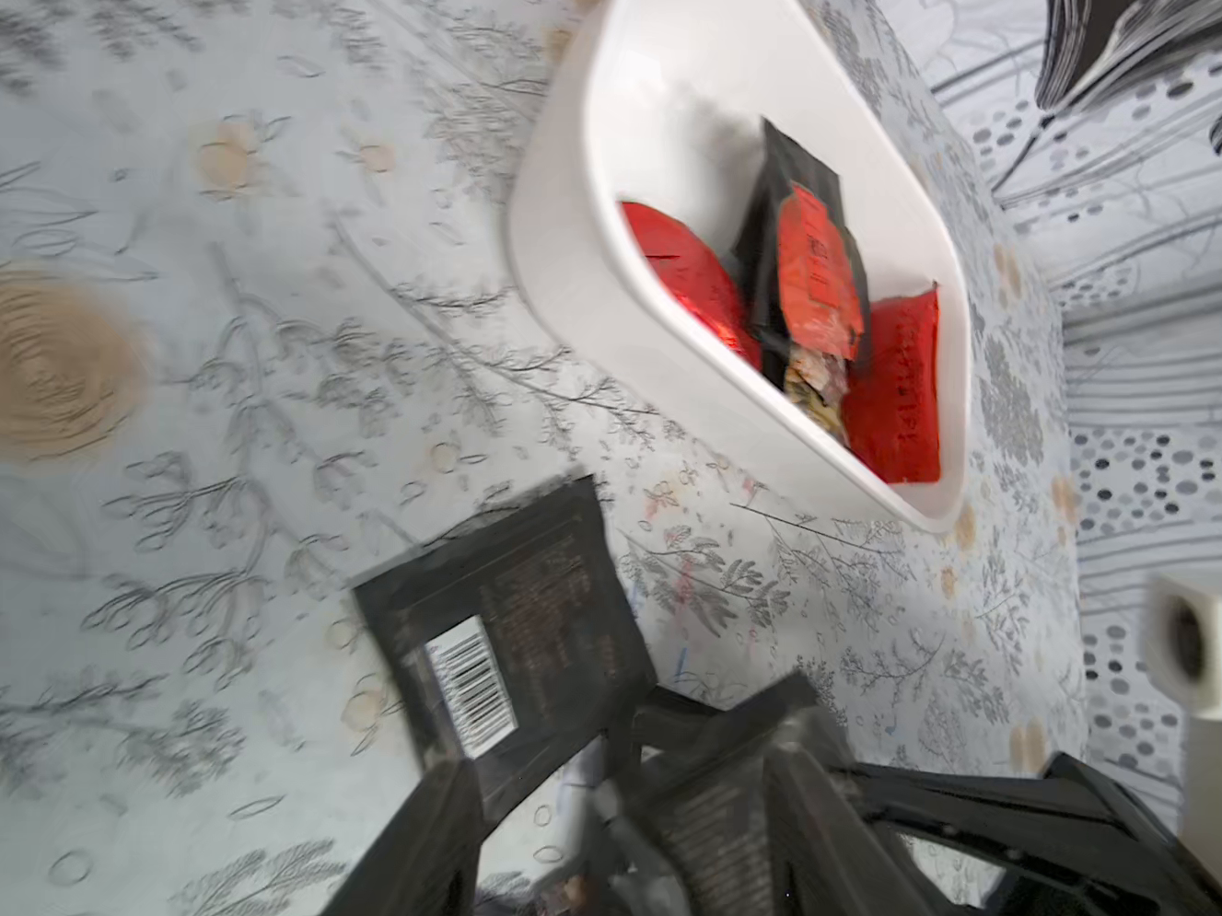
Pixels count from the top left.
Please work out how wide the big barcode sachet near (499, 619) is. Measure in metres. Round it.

0.08 metres

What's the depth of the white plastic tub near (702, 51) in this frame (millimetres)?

Maybe 269 millimetres.

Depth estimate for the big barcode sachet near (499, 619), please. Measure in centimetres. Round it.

Approximately 19 centimetres.

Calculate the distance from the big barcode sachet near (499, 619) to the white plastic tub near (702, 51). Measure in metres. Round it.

Roughly 0.23 metres in a straight line.

